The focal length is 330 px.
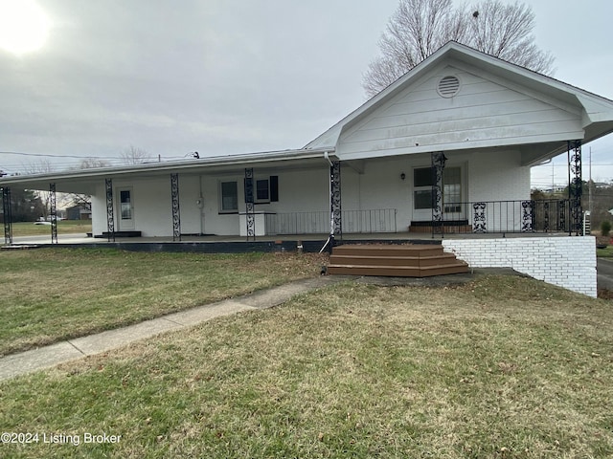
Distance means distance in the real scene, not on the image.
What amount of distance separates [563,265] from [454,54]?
5.87 m

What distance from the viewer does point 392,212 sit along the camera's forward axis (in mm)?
11445

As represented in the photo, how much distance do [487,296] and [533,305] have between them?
671 mm

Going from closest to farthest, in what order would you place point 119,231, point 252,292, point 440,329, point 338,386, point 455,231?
point 338,386
point 440,329
point 252,292
point 455,231
point 119,231

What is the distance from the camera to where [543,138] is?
7.91 m

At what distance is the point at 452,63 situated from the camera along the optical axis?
868 centimetres

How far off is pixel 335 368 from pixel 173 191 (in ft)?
35.6

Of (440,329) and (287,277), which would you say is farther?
(287,277)

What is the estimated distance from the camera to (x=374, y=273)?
24.4 ft

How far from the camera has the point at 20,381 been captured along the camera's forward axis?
9.31 feet

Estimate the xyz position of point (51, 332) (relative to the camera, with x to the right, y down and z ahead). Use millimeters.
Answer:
(-3096, 1249, 4023)

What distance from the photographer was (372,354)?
128 inches

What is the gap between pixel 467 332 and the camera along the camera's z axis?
150 inches

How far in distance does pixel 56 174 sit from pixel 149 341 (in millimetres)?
11549

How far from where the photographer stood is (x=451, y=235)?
8.86 meters

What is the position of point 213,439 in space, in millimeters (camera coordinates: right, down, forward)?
(-579, 1304, 2057)

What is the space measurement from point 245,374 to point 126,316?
2.59 metres

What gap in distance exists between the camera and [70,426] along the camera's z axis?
7.25 ft

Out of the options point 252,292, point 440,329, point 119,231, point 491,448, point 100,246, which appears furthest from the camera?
point 119,231

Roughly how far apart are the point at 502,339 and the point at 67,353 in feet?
15.1

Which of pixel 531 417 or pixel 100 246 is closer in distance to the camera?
pixel 531 417

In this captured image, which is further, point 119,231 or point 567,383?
point 119,231

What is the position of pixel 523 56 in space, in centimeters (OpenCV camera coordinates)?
(1257, -1002, 1922)
